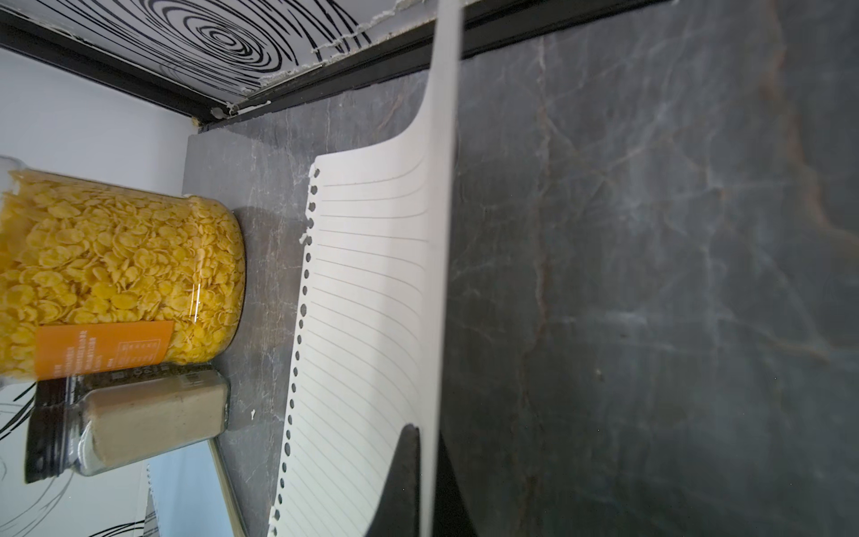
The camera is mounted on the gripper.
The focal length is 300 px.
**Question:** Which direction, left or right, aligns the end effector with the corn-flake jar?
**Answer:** left

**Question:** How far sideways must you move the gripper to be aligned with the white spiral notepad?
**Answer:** left: 0.027m

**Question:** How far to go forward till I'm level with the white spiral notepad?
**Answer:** 0.042m

